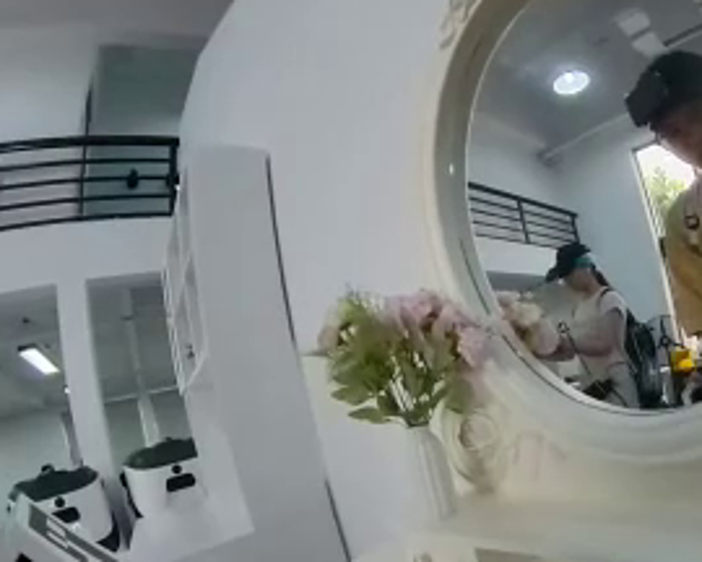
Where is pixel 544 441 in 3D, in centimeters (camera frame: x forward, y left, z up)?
(40.0, -22.6, -18.4)

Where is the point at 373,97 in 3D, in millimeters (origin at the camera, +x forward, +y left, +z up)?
(776, -28, 345)

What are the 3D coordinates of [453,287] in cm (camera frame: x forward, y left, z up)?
(52.4, -13.4, -0.5)

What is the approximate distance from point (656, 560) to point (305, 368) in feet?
3.38

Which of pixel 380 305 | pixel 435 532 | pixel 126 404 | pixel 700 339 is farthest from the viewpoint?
pixel 126 404

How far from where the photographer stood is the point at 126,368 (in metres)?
4.43

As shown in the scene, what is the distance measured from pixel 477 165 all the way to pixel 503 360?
0.897 feet

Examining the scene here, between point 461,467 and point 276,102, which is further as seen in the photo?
point 276,102

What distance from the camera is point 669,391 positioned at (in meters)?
0.29

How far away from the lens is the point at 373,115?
0.77 m

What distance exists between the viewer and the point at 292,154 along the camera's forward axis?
115.2 cm

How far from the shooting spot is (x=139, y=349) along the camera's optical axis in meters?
4.47

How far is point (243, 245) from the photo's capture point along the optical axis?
1232 millimetres

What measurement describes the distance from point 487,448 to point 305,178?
2.684 feet

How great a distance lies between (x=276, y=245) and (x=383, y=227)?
61.0 centimetres

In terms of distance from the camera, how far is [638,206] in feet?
1.14

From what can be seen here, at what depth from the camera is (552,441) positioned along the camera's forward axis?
0.39 metres

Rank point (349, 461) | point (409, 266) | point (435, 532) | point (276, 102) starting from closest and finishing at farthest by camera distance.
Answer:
1. point (435, 532)
2. point (409, 266)
3. point (349, 461)
4. point (276, 102)

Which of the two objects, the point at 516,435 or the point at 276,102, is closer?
the point at 516,435

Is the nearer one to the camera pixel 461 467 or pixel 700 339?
pixel 700 339

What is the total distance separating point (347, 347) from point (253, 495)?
2.337ft

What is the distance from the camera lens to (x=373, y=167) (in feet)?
2.50

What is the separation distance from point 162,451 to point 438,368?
84.15 inches
